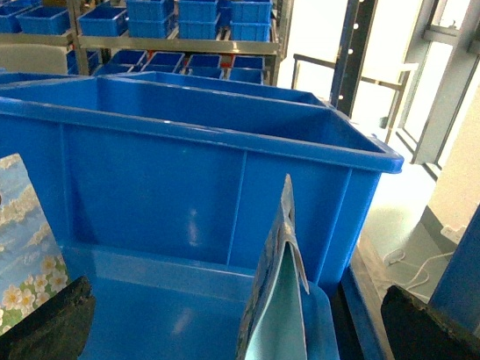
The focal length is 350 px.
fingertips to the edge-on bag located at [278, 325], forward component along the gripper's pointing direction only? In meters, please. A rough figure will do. About 0.07 m.
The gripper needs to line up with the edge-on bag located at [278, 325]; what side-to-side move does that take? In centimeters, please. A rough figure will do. Right: 3 cm.
